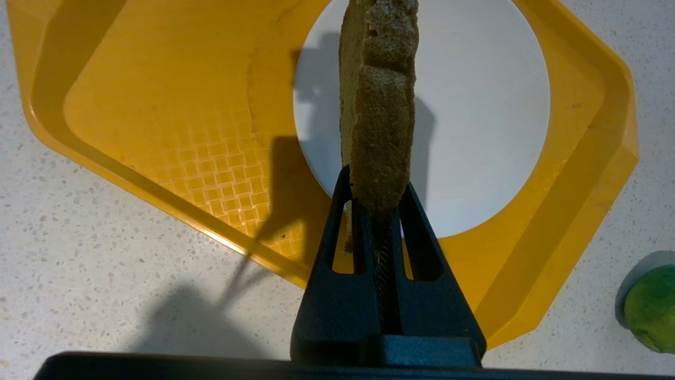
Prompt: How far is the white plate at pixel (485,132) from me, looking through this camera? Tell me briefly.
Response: Maybe 10.7 in.

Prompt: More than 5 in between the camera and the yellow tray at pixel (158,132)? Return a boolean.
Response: true

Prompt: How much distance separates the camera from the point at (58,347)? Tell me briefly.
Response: Around 9.5 in.

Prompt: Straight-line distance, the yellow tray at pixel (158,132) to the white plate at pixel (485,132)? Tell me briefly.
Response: I get 9.7 in.

